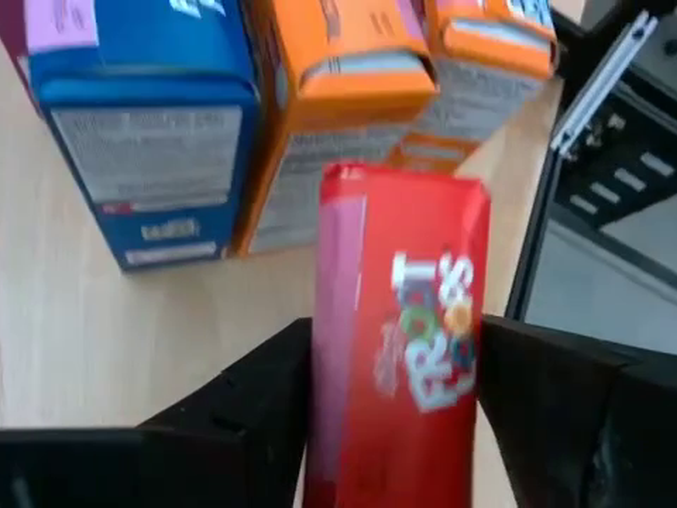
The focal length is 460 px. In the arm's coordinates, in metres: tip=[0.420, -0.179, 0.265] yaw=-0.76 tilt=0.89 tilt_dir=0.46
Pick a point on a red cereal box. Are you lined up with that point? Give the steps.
Red cereal box: pixel (404, 328)
Where the gripper would land if lowered straight down: (390, 338)
Offset right in the image ≈ -0.009 m, after correcting for the viewing angle (in raw pixels, the point is right of the landing spot)
Offset up in the image ≈ -0.006 m, after correcting for the viewing angle (in raw pixels, the point is above the landing spot)
Image right, in the arm's axes = (cos(yaw), sin(yaw)) = (cos(-0.76), sin(-0.76)) = (0.725, -0.689)
Image up, in the arm's axes = (-sin(yaw), cos(yaw)) = (0.689, 0.725)
Move = offset right × image right + offset up × image up = -0.009 × (0.725, -0.689) + (-0.006) × (0.689, 0.725) = (-0.011, 0.002) m
Target = tip + move = (0.420, -0.179) + (-0.011, 0.002) = (0.409, -0.177) m
Distance to move = √((-0.011)² + 0.002²) = 0.011 m
Lined up (within 0.02 m)? 0.011 < 0.02, so yes
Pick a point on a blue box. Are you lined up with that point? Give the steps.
Blue box: pixel (144, 134)
Where the gripper would land if lowered straight down: (390, 338)
Offset right in the image ≈ -0.061 m
Offset up in the image ≈ 0.037 m
Image right, in the arm's axes = (cos(yaw), sin(yaw)) = (cos(-0.76), sin(-0.76)) = (0.725, -0.689)
Image up, in the arm's axes = (-sin(yaw), cos(yaw)) = (0.689, 0.725)
Move = offset right × image right + offset up × image up = -0.061 × (0.725, -0.689) + 0.037 × (0.689, 0.725) = (-0.019, 0.069) m
Target = tip + move = (0.420, -0.179) + (-0.019, 0.069) = (0.401, -0.110) m
Distance to move = √((-0.019)² + 0.069²) = 0.072 m
Lined up (within 0.02 m)? 0.072 ≥ 0.02, so no
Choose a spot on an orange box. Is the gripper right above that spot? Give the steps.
Orange box: pixel (342, 83)
Where the gripper would land if lowered straight down: (390, 338)
Offset right in the image ≈ -0.023 m
Offset up in the image ≈ 0.049 m
Image right, in the arm's axes = (cos(yaw), sin(yaw)) = (cos(-0.76), sin(-0.76)) = (0.725, -0.689)
Image up, in the arm's axes = (-sin(yaw), cos(yaw)) = (0.689, 0.725)
Move = offset right × image right + offset up × image up = -0.023 × (0.725, -0.689) + 0.049 × (0.689, 0.725) = (0.017, 0.051) m
Target = tip + move = (0.420, -0.179) + (0.017, 0.051) = (0.437, -0.128) m
Distance to move = √(0.017² + 0.051²) = 0.054 m
Lined up (within 0.02 m)? 0.054 ≥ 0.02, so no
